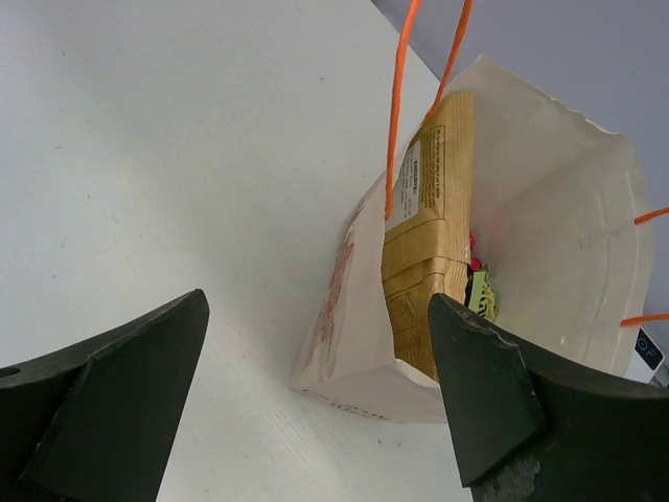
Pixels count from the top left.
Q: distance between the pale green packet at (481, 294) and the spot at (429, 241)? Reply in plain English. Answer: I'd say 107 mm.
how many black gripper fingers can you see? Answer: there are two black gripper fingers.
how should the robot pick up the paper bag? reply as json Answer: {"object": "paper bag", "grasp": "pinch the cord handles or the upper rim", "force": "gentle", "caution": "keep it upright so the contents don't fall out"}
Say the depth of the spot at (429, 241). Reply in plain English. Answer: About 253 mm.
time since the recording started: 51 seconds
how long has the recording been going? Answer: 51 seconds
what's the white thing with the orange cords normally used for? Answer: it's a bag, normally used for carrying things like shopping or gifts.
